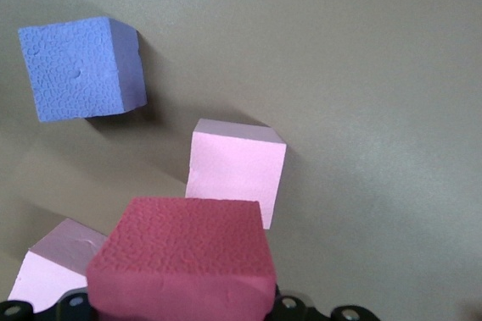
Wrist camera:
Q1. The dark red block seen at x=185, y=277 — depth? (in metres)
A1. The camera is 0.099 metres from the dark red block seen at x=185, y=277.

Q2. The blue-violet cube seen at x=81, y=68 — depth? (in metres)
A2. The camera is 0.204 metres from the blue-violet cube seen at x=81, y=68.

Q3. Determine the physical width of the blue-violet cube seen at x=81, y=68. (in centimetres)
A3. About 7.9 centimetres, judging by the image.

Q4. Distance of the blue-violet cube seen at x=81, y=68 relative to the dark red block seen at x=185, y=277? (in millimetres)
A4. Close to 158 millimetres.

